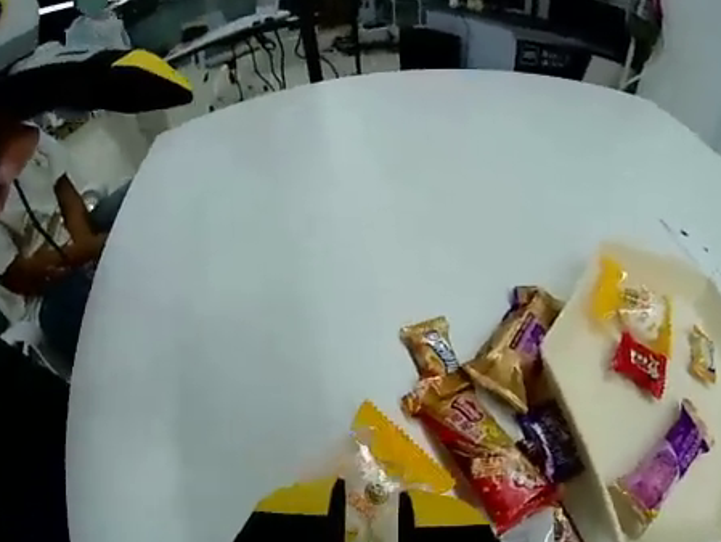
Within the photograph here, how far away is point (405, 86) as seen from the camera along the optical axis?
473mm

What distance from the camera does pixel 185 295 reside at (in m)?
0.230

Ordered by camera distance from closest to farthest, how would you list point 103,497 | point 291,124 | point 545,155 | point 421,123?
1. point 103,497
2. point 545,155
3. point 421,123
4. point 291,124

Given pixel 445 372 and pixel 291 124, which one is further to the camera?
pixel 291 124

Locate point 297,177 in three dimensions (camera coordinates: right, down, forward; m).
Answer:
(-0.059, -0.090, 0.312)

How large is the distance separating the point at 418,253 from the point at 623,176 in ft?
0.993

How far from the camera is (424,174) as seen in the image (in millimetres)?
297

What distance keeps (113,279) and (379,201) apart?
253 mm

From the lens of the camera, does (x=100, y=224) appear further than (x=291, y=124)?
Yes

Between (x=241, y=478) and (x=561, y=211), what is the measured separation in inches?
12.19

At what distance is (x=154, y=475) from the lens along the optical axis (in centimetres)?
14.4

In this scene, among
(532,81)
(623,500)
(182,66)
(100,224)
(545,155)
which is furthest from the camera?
(182,66)

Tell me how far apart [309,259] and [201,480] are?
0.524 ft

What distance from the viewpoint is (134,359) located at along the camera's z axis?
0.198 metres

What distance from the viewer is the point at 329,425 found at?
0.526 feet

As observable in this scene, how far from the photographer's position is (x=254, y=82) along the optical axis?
9.413 ft

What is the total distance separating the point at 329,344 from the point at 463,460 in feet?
0.324

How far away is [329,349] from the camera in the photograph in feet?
0.622

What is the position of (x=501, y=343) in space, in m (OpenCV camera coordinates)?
(0.075, 0.037, 0.166)

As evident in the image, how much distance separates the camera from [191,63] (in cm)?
265.0

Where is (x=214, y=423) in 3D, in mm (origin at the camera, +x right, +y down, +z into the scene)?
(-84, 83, 165)

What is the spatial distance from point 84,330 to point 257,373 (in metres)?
0.189

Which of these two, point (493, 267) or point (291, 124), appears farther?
point (291, 124)
